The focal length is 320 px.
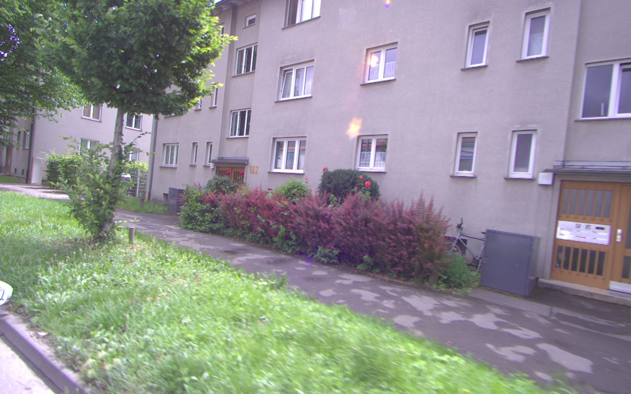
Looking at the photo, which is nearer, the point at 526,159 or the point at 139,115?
the point at 139,115

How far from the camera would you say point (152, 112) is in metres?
5.72

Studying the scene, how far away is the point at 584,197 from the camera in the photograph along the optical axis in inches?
322

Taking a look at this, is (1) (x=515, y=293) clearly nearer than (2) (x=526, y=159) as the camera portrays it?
Yes

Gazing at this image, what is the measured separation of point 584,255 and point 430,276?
9283 millimetres

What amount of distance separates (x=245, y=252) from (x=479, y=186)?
571 centimetres

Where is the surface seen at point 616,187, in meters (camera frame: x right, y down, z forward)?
(5.85, -0.35, 6.33)

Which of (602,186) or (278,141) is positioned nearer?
(602,186)

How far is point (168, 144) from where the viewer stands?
57.1 feet

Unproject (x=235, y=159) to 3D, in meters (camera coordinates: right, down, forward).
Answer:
(-3.52, -1.93, 13.92)

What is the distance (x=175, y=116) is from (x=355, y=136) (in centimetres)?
562

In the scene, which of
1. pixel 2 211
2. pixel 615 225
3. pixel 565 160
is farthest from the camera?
pixel 2 211

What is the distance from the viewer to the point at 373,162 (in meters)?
9.76

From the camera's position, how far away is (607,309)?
218 inches

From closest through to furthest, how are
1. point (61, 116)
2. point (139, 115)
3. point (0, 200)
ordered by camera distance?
point (139, 115) < point (0, 200) < point (61, 116)

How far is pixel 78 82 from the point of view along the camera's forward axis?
5157mm

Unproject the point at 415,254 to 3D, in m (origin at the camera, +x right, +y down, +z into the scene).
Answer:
(1.80, 0.86, 5.96)

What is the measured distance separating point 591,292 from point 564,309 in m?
1.46

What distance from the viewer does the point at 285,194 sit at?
8.87 metres

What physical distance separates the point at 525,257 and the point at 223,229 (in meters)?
7.37

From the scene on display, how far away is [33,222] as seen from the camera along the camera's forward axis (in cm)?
686

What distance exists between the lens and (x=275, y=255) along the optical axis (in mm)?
7252

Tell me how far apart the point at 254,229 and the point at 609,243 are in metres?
7.78
